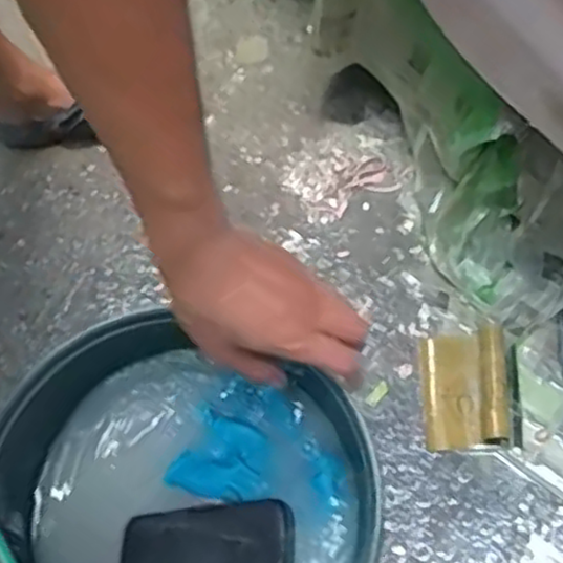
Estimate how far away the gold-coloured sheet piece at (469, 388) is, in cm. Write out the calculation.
Opposite edges: (486, 324), (486, 449)
Real size ≈ 14.6 cm
Size in pixels = 449 − 324 = 125 px
Focal length ≈ 770 px
Depth = focal length × real size ÷ size in pixels = 770 × 14.6 ÷ 125 = 89.9 cm
